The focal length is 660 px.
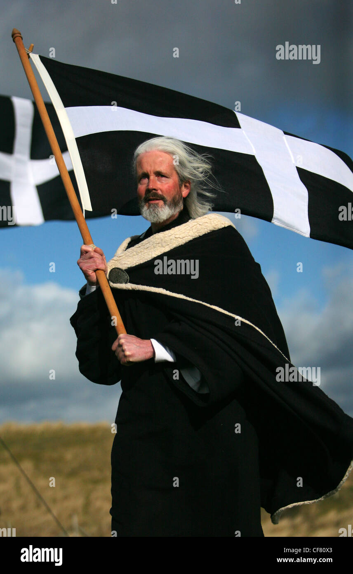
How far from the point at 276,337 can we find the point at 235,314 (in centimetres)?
40

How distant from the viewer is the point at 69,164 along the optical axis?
489 cm

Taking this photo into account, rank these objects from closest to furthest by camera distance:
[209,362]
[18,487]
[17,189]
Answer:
1. [209,362]
2. [17,189]
3. [18,487]

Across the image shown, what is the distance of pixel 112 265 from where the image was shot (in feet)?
12.3

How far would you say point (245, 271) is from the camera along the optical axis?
12.0ft

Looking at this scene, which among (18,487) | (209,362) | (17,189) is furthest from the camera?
(18,487)

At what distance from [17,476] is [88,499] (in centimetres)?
99

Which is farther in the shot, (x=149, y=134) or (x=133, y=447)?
(x=149, y=134)

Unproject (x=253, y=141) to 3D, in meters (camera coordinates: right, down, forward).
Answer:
(0.60, -1.12, 5.10)

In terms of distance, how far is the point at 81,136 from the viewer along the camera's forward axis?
14.5ft

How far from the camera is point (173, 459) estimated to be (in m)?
3.31

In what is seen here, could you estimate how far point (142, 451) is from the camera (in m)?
3.36

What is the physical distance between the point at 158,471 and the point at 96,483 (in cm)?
569

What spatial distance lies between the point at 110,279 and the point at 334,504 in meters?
6.90

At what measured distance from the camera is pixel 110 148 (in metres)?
4.53

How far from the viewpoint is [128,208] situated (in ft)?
14.6

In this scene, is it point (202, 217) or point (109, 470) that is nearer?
point (202, 217)

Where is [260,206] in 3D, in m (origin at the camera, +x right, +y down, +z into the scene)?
(0.59, -0.56, 4.66)

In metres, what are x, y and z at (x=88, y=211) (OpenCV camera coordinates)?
(-0.55, -0.47, 4.10)

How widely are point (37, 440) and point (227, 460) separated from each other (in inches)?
265

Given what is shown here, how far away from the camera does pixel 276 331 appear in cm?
373

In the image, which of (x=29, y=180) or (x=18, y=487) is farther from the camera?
(x=18, y=487)
